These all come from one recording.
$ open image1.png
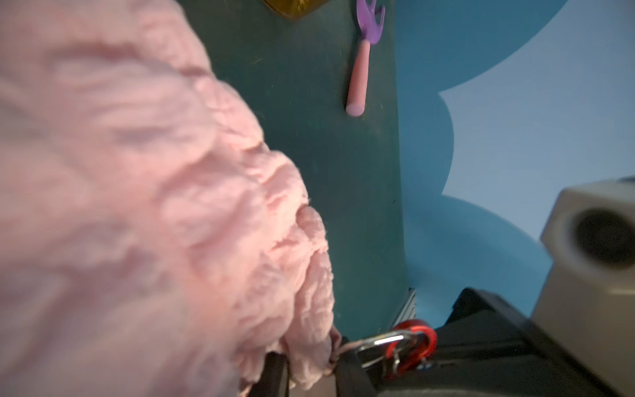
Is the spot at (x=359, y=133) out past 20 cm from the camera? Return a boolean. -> true
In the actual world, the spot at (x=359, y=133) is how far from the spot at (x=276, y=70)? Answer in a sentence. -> The 3D distance between the spot at (x=359, y=133) and the spot at (x=276, y=70) comes to 16.5 cm.
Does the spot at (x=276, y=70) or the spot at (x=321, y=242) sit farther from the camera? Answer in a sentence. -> Between the spot at (x=321, y=242) and the spot at (x=276, y=70), the one that lies farther from the camera is the spot at (x=276, y=70).
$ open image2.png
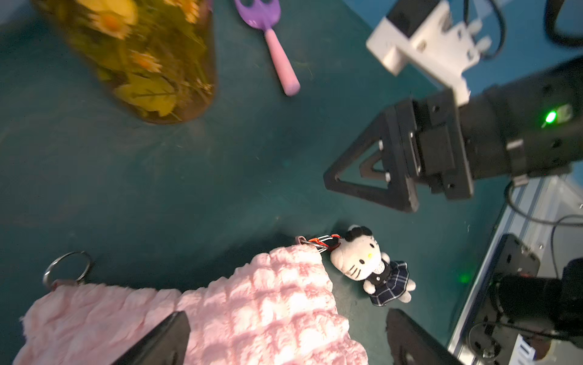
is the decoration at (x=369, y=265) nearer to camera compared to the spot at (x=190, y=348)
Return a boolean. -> false
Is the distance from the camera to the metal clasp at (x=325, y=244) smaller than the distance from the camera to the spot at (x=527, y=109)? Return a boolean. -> false
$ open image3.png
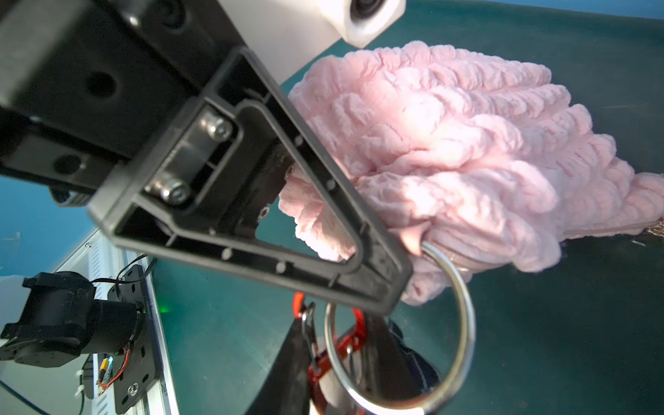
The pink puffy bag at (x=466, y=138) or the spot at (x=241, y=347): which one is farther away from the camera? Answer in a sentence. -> Of the pink puffy bag at (x=466, y=138) and the spot at (x=241, y=347), the one farther from the camera is the spot at (x=241, y=347).
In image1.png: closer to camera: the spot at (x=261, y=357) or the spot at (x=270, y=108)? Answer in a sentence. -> Of the two, the spot at (x=261, y=357) and the spot at (x=270, y=108), the one nearest the camera is the spot at (x=261, y=357).
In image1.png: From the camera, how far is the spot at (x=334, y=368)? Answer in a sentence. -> Seen from the camera, the spot at (x=334, y=368) lies at a depth of 9.0 cm.
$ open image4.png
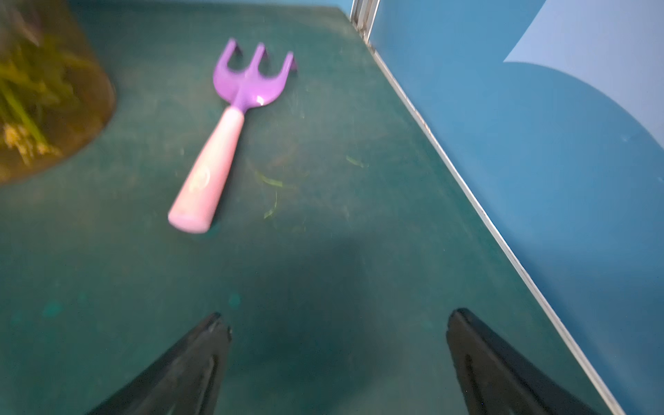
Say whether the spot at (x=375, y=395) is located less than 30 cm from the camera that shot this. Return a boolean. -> true
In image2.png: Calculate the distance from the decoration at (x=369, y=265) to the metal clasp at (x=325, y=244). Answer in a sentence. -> Measured in 3D, the distance from the decoration at (x=369, y=265) to the metal clasp at (x=325, y=244) is 5.9 cm.
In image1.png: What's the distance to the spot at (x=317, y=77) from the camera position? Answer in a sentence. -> The spot at (x=317, y=77) is at a depth of 24.6 cm.
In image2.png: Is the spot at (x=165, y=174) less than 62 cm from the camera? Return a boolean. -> true
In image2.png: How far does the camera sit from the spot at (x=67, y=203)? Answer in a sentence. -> The camera is separated from the spot at (x=67, y=203) by 23.0 cm.
